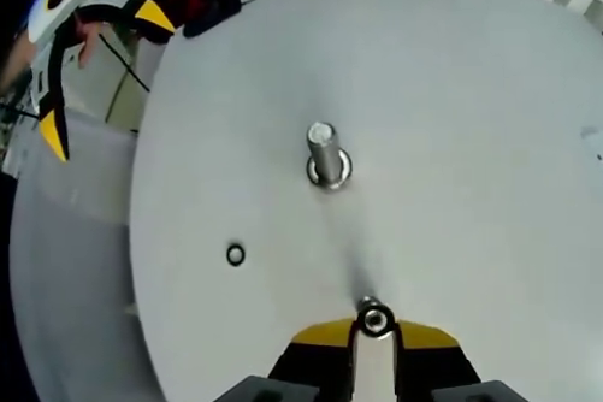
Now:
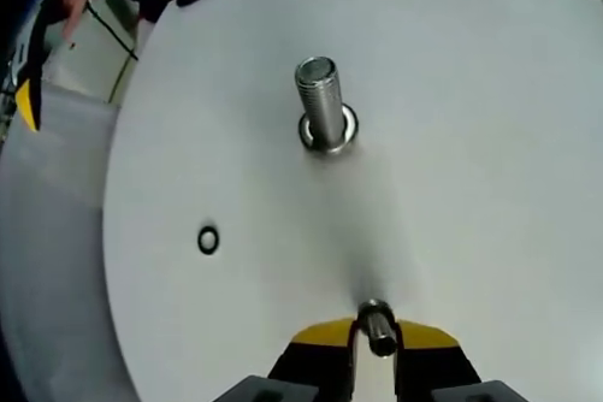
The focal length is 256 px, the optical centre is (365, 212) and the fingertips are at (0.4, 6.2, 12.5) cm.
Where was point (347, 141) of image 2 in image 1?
[344, 179]
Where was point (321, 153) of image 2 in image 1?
[324, 188]
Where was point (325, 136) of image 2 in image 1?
[327, 176]
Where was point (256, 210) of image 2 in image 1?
[273, 231]
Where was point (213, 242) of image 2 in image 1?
[240, 256]
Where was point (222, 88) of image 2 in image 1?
[235, 125]
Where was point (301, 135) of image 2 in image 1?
[308, 173]
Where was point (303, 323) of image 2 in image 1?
[306, 323]
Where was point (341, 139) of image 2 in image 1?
[339, 177]
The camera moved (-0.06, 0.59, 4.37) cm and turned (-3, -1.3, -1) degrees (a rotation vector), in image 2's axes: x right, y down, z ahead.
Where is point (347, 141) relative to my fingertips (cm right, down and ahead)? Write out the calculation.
Same point in image 1: (344, 179)
Lens distortion: too large to triangulate
Estimated depth ≈ 14.2 cm
Right of the camera ≈ -1.0 cm
Down from the camera ≈ -4.1 cm
From the fingertips = (right, down, depth) − fingertips = (-1.0, -4.1, 14.2) − (0.4, 6.2, 12.5) = (-1.4, -10.3, 1.7) cm
Between the fingers? no
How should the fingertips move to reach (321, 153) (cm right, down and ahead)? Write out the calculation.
Same point in image 1: (324, 188)
Lens distortion: too large to triangulate
Estimated depth ≈ 14.7 cm
Right of the camera = (x − centre x) × depth ÷ focal length = (321 − 365) × 14.7 ÷ 256 = -2.5 cm
Down from the camera = (y − centre y) × depth ÷ focal length = (153 − 212) × 14.7 ÷ 256 = -3.4 cm
From the fingertips = (right, down, depth) − fingertips = (-2.5, -3.4, 14.7) − (0.4, 6.2, 12.5) = (-2.9, -9.6, 2.2) cm
Between the fingers? no
